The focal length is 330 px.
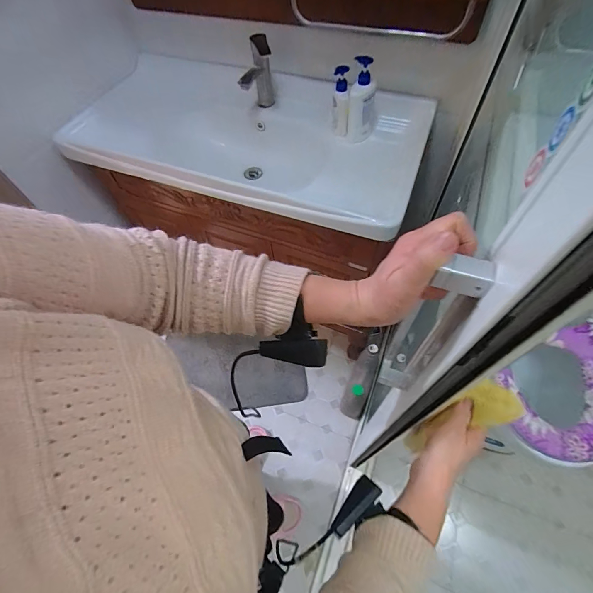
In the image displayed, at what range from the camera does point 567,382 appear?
103.5 centimetres

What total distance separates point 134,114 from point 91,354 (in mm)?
1195

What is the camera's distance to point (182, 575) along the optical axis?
0.180 meters

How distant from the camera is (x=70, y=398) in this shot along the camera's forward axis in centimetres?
18.6

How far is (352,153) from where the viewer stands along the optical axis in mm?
949

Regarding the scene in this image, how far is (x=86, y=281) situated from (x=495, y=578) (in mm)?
1404

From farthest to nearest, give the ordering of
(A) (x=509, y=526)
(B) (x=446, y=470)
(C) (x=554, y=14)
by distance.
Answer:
1. (A) (x=509, y=526)
2. (C) (x=554, y=14)
3. (B) (x=446, y=470)

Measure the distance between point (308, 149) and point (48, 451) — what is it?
991mm

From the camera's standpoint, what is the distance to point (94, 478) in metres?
0.179

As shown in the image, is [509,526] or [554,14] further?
[509,526]

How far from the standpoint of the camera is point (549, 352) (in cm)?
108.2

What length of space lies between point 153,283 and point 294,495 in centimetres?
111.2

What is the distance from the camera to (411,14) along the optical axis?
0.727 m

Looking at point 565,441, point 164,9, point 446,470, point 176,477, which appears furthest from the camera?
point 164,9

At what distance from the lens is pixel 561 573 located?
3.323 feet

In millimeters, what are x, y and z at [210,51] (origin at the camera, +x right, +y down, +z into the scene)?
(-273, -775, 1029)

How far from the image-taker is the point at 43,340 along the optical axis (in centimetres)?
18.0

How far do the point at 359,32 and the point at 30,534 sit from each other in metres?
1.040

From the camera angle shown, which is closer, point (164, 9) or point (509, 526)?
point (164, 9)

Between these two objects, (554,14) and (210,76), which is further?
(210,76)

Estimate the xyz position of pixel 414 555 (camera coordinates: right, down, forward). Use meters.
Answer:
(0.112, 0.247, 0.311)

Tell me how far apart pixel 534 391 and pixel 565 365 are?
5.05 inches

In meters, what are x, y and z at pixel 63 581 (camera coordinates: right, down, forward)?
(-0.101, 0.123, 0.141)
